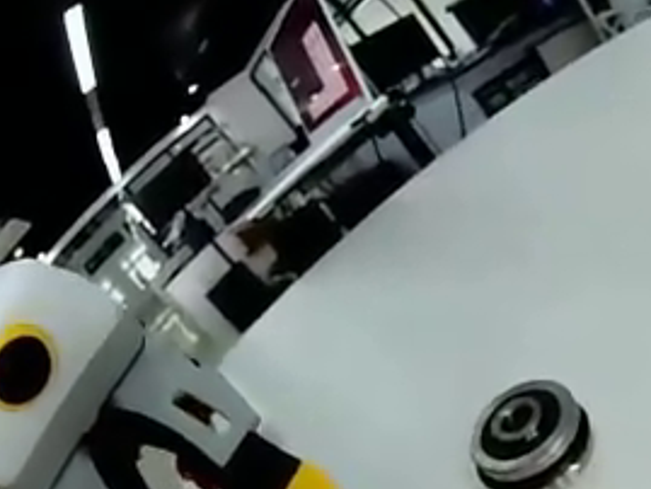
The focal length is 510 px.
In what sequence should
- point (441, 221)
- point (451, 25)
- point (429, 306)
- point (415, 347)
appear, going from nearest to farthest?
point (415, 347) < point (429, 306) < point (441, 221) < point (451, 25)

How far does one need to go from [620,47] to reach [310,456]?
0.831m

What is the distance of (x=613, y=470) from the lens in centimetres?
13.2

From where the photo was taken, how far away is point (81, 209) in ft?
17.520

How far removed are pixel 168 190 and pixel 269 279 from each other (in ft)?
3.418

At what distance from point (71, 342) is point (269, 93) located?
581.2 centimetres

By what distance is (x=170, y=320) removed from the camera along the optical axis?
15.523 feet

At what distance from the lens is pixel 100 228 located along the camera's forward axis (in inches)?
209.80

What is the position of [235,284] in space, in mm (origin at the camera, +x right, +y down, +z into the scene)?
(-670, 272, 3813)

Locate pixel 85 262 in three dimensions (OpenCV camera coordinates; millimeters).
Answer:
(-2645, 18, 5250)

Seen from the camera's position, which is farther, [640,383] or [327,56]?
[327,56]

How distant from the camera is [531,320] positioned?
9.37 inches

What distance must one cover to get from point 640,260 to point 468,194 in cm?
27.6

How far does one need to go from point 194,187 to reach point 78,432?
365.7 cm

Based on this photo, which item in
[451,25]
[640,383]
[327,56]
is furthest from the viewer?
[451,25]

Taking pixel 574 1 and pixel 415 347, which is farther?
pixel 574 1

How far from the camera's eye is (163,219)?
142.05 inches

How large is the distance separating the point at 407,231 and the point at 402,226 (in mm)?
23

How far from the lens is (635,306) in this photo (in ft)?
0.631

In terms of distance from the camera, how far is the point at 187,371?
6.87 inches

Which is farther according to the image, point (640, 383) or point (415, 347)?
point (415, 347)

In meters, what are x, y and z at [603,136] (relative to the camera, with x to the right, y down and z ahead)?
(0.232, -0.108, 0.399)

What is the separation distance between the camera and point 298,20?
0.808m
